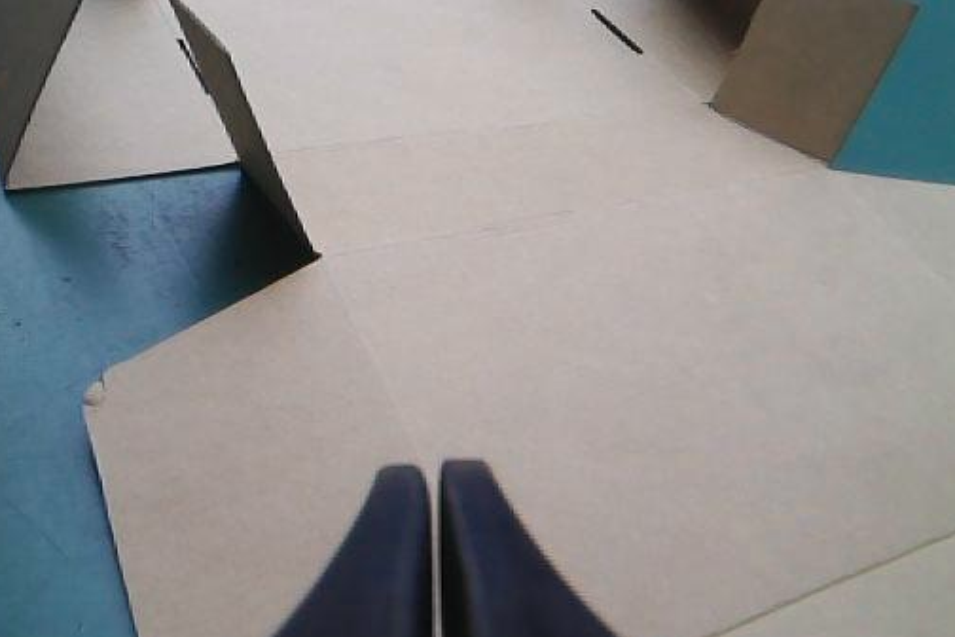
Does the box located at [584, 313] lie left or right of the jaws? Right!
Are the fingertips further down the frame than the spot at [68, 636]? No.
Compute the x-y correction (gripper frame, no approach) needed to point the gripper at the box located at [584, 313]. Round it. 7 cm right, 8 cm down.
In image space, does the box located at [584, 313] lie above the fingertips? Yes.
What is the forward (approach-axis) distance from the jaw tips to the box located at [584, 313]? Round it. 27 cm forward.
